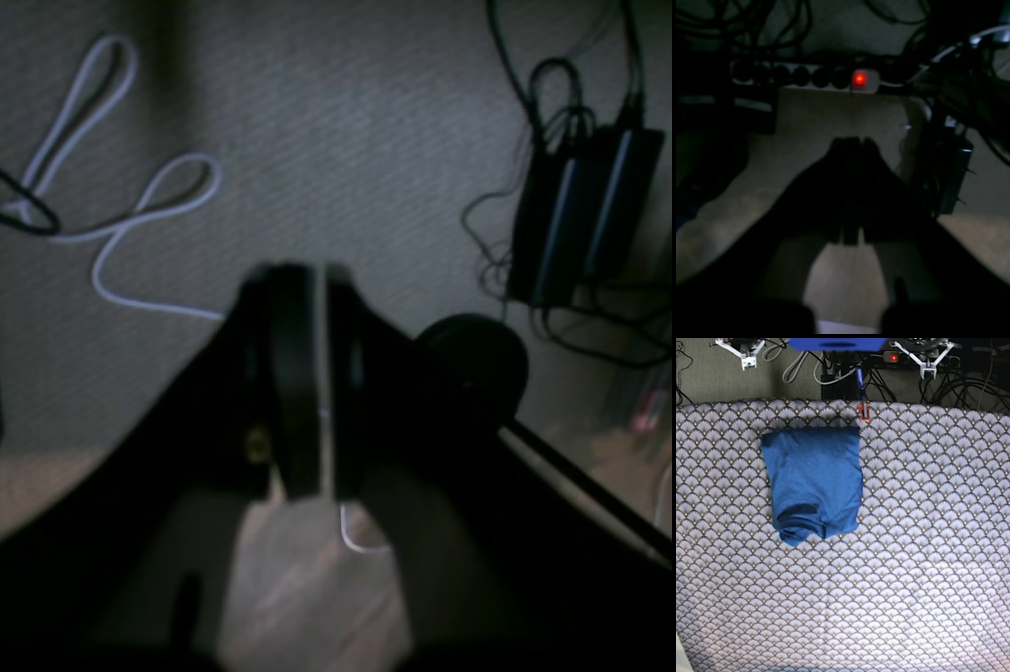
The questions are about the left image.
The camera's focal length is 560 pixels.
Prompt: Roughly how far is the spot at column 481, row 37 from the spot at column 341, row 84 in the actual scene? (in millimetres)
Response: 151

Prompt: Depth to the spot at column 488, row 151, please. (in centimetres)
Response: 60.0

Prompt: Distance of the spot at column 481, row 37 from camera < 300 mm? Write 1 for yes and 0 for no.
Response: 0

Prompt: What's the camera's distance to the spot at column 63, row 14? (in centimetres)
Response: 42.1

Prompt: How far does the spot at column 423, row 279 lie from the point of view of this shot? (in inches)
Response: 24.7

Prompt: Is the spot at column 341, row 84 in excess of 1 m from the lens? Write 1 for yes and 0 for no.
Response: 0

